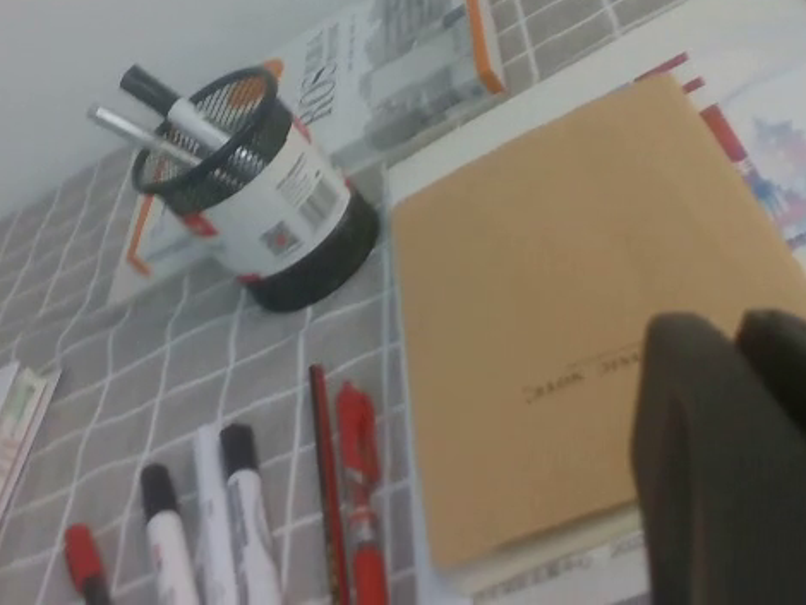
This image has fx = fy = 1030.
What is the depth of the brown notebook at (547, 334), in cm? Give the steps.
True span ≈ 14.1 cm
Opposite edges: (412, 408), (765, 216)
Span in the image = √((765 − 412)² + (408 − 216)²) = 402 px
Depth = focal length × true span / span in the image = 1030 × 14.1 / 402 = 36.1 cm
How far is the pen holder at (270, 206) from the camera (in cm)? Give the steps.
True span ≈ 7.4 cm
Opposite edges: (207, 249), (311, 145)
Span in the image = √((311 − 207)² + (249 − 145)²) = 147 px
Depth = focal length × true span / span in the image = 1030 × 7.4 / 147 = 51.9 cm
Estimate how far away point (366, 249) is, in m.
0.526
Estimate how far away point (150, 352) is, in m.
0.587
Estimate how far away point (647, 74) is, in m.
0.470
